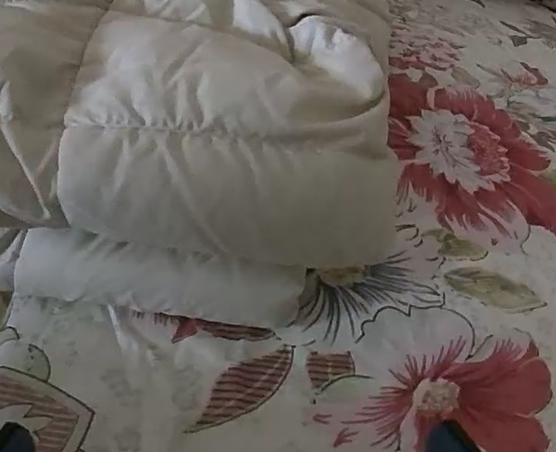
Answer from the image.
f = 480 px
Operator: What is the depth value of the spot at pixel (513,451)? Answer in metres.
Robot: 0.128 metres
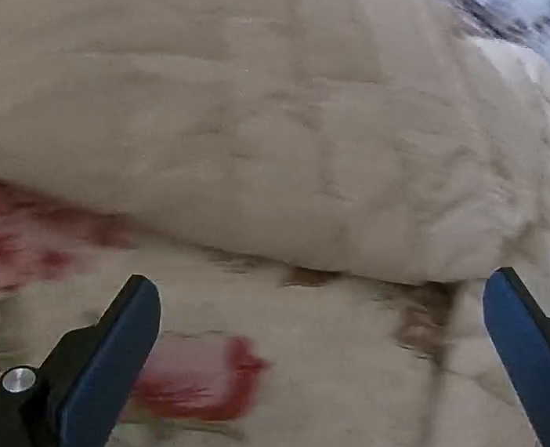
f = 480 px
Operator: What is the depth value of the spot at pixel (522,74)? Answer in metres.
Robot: 0.305 metres
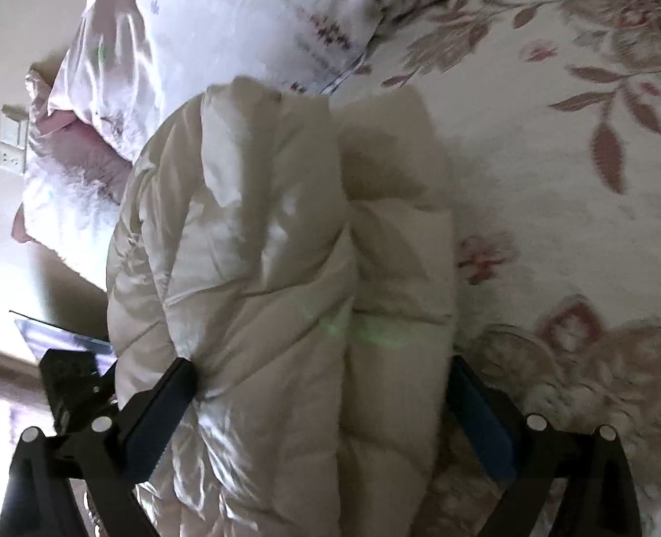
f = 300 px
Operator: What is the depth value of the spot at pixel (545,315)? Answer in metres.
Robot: 0.097 metres
